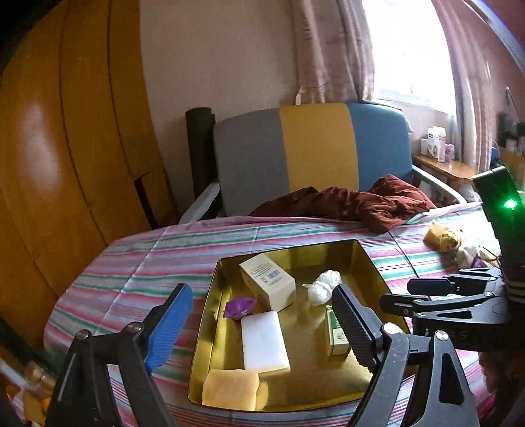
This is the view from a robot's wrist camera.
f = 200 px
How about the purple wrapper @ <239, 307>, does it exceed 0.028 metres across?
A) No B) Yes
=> B
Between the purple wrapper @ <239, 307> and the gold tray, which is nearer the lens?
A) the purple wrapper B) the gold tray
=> B
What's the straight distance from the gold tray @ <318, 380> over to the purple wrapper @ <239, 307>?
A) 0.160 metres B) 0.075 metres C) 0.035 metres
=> A
